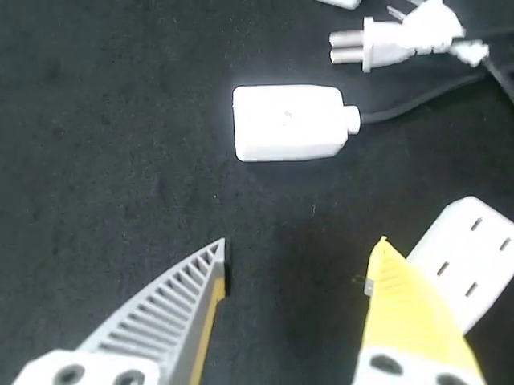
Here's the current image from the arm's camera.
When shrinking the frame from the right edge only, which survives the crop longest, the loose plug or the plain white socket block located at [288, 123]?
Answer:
the plain white socket block
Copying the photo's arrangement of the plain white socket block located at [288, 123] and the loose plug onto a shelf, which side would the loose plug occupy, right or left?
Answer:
right
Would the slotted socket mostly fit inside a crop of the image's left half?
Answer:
no
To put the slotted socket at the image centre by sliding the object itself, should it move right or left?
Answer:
left
